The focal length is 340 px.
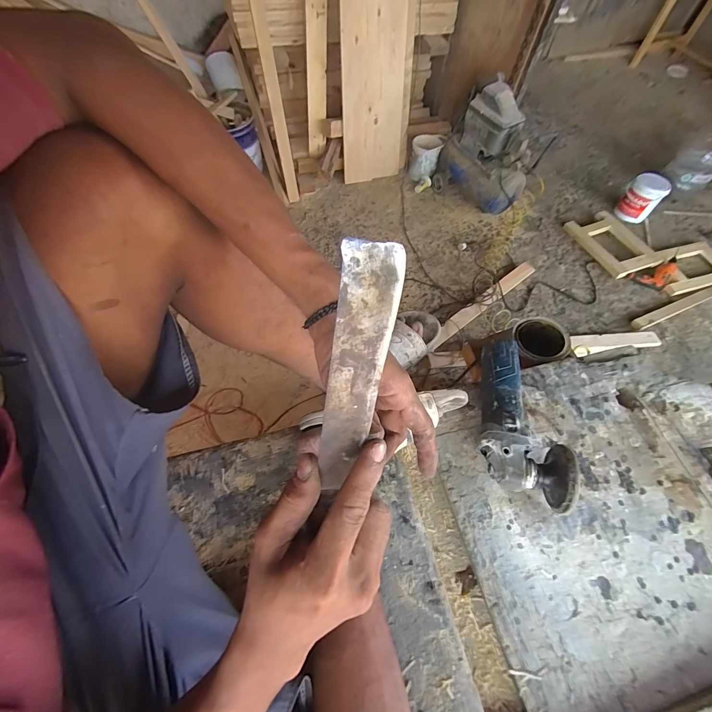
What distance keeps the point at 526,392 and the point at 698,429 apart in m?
0.285

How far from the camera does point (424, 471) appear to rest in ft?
0.894

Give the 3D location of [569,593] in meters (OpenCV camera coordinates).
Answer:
(0.297, 0.330, 0.470)

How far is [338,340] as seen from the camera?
0.541 ft

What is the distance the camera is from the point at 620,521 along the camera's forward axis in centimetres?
51.8

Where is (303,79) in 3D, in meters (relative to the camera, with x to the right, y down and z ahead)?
(-0.305, -1.598, 1.954)

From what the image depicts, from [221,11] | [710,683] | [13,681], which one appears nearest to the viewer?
[13,681]

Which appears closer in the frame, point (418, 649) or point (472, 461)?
point (418, 649)

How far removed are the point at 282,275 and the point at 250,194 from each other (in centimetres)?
6.2

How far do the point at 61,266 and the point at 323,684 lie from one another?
463 millimetres

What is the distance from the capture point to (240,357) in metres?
1.494

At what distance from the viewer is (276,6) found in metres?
1.611

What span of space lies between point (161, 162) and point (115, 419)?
203mm

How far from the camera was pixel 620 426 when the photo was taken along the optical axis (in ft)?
1.939

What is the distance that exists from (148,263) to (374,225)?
179.2 centimetres

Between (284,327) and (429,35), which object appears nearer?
(284,327)

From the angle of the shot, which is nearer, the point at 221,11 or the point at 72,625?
the point at 72,625

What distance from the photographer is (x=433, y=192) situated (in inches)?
82.53

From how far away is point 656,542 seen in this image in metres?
0.508

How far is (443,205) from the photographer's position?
6.873 feet

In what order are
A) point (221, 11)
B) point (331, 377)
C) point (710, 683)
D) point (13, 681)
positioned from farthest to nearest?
point (221, 11) → point (710, 683) → point (13, 681) → point (331, 377)

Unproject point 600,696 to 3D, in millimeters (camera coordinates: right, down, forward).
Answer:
(304, 423, 419)

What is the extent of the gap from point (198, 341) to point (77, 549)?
4.291 ft
